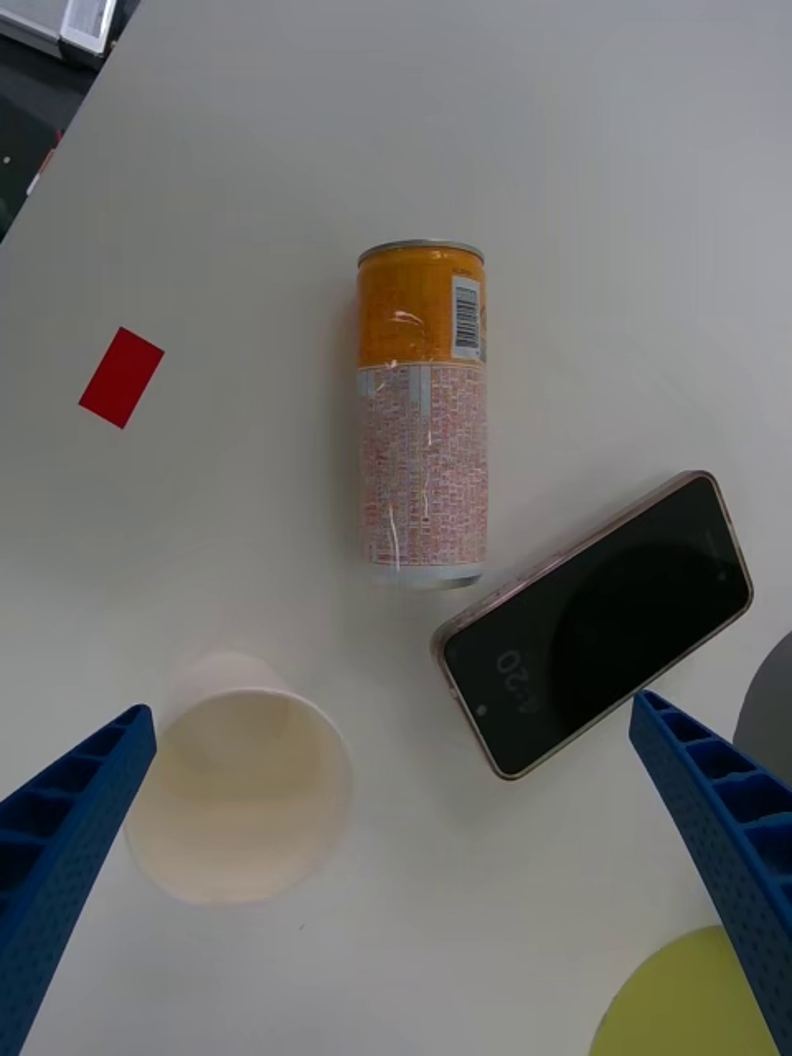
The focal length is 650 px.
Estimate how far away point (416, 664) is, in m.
0.307
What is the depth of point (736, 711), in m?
0.373
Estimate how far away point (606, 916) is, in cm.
35.4
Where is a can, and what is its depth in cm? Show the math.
Position in the image: (423, 438)
Edges: (422, 241), (422, 583)
Apparent size = 583 - 241 = 342 px
Physical size ≈ 12.9 cm
Depth = focal length × physical size / apparent size = 650 × 12.9 / 342 = 24.5 cm
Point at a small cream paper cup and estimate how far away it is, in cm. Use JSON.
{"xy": [241, 799], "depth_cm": 25.8}
